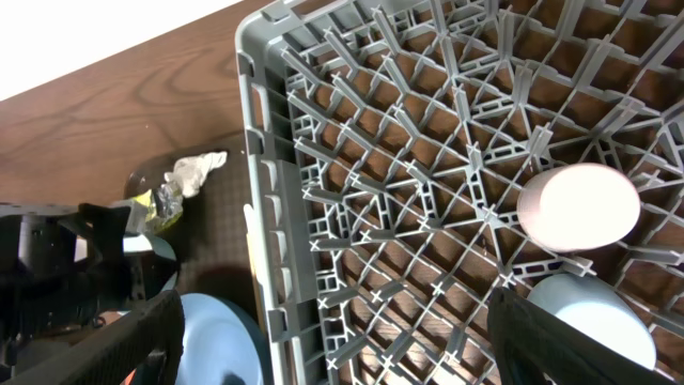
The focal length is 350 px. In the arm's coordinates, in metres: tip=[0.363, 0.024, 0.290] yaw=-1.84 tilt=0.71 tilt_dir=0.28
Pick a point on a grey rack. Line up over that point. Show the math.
Grey rack: at (404, 124)
Where the gripper would land: (453, 266)
Error right in the picture ~ -0.034 m
Error up in the picture ~ 0.136 m
Picture right, in the arm's axes = (cos(yaw), sin(yaw)) = (cos(-1.84), sin(-1.84)) = (-0.266, -0.964)
Picture up, in the arm's axes = (-sin(yaw), cos(yaw)) = (0.964, -0.266)
Move = error right * picture right + error up * picture up = -0.034 * (-0.266, -0.964) + 0.136 * (0.964, -0.266) = (0.140, -0.003) m
Target = tip + move = (0.363, 0.024) + (0.140, -0.003) = (0.503, 0.021) m
Length of the move = sqrt(0.140**2 + (-0.003)**2) = 0.140 m
Lined up before moving (within 0.02 m)? 0.140 >= 0.02, so no
